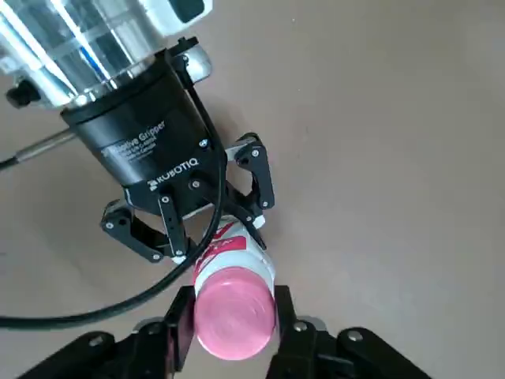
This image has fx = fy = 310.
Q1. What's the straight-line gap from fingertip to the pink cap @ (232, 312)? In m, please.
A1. 0.023 meters

